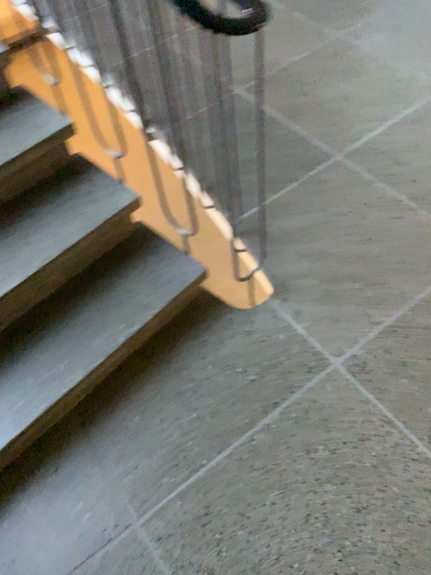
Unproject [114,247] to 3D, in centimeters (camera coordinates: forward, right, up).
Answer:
(167, -35, 12)

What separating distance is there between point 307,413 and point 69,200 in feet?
3.36

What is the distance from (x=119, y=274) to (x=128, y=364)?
298 millimetres

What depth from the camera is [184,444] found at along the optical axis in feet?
4.51

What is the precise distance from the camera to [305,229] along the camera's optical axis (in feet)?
5.95

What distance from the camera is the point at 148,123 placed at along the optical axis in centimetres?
237

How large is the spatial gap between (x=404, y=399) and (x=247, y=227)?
0.86 meters

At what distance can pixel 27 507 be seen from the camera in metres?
1.31

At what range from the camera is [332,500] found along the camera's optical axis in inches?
49.2

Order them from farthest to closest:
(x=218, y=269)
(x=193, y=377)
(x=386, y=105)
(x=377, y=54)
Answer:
(x=377, y=54)
(x=386, y=105)
(x=218, y=269)
(x=193, y=377)

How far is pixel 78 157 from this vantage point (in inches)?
70.7

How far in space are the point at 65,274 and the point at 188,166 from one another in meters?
0.66

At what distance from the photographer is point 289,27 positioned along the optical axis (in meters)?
2.69

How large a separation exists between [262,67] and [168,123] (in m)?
0.64

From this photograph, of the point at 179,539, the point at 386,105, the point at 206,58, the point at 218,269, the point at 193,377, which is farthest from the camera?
the point at 206,58

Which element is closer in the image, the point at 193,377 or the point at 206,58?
the point at 193,377

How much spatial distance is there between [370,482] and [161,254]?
94cm

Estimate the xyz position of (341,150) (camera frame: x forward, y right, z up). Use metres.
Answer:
(2.06, 0.54, 0.56)

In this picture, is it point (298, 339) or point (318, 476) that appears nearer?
point (318, 476)

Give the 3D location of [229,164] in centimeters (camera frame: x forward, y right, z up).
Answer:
(194, 6, 47)

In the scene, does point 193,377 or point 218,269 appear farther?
point 218,269

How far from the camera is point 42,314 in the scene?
1533 millimetres

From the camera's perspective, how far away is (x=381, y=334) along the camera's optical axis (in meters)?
1.51
